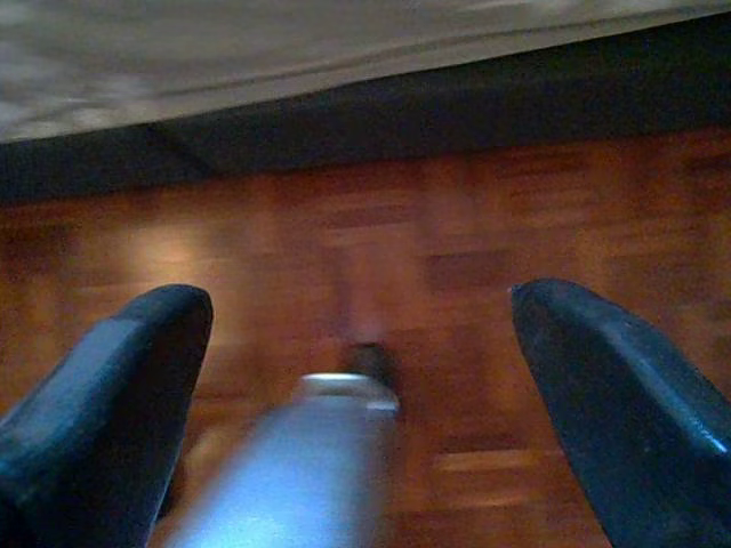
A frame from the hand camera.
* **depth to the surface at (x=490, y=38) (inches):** 15.0
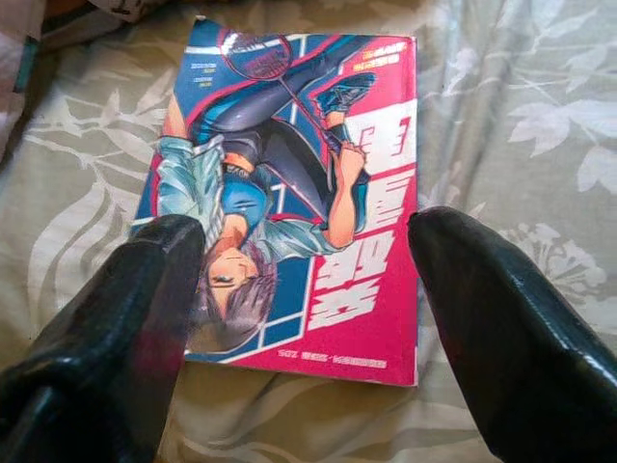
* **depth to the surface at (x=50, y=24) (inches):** 9.2
